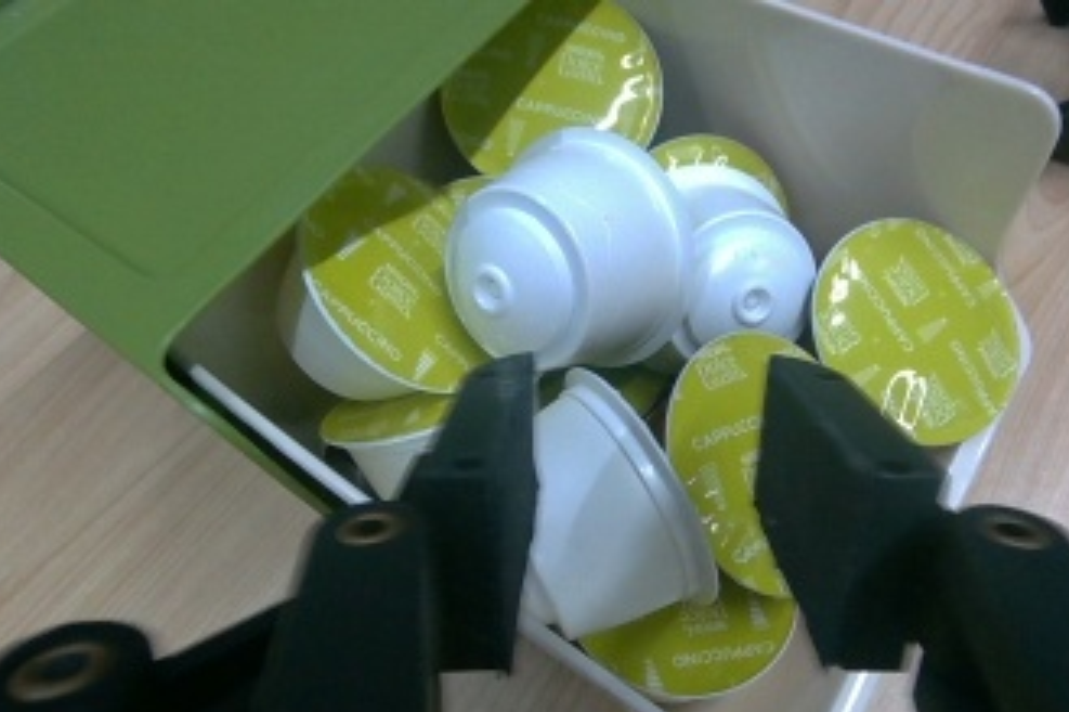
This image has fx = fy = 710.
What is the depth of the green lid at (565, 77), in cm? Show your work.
True size: about 5.2 cm
Edge pixels: (442, 102), (655, 60)
Apparent size = sqrt((655 - 442)^2 + (102 - 60)^2) = 217 px
Depth = focal length * true size / apparent size = 710 * 5.2 / 217 = 17.0 cm
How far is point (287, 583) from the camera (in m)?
0.221
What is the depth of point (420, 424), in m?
0.143
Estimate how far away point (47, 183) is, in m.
0.132
